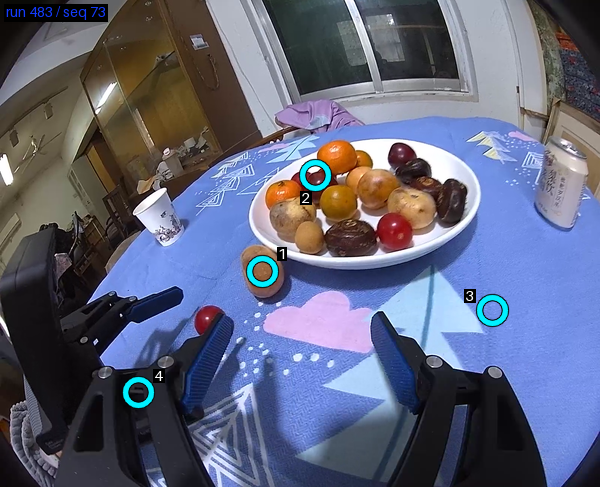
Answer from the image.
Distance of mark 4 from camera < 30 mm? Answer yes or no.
no
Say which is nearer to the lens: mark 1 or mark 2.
Closer: mark 1
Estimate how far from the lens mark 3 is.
Close to 122 mm.
